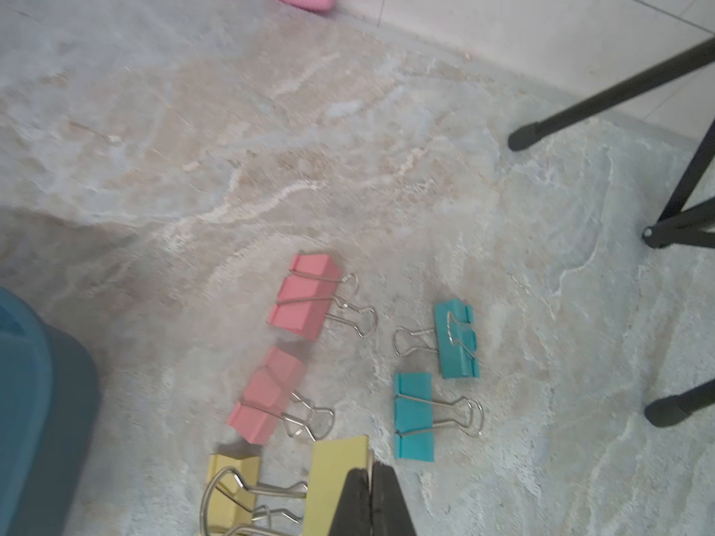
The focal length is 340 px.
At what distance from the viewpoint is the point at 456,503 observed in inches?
8.37

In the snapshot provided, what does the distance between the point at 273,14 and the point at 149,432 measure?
32.4 centimetres

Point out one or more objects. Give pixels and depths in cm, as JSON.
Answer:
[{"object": "table", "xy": [162, 125], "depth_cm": 26.4}]

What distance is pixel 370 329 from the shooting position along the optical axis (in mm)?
241

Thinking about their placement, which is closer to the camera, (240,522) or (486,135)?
(240,522)

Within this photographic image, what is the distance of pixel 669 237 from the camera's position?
0.274 m

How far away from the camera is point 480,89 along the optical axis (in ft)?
1.092

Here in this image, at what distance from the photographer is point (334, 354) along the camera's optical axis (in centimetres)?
23.1

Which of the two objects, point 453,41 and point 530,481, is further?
point 453,41

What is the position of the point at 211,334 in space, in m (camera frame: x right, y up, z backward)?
(-0.095, -0.041, -0.222)

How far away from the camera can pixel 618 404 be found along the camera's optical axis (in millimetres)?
253

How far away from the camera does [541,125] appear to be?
28.6 cm

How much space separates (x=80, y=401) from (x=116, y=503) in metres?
0.060

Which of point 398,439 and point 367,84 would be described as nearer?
point 398,439

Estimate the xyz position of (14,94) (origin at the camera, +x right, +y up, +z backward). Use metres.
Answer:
(-0.238, 0.112, -0.252)

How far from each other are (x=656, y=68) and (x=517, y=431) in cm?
24.2

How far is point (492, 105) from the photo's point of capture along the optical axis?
32.9 centimetres

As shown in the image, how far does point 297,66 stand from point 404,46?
107mm
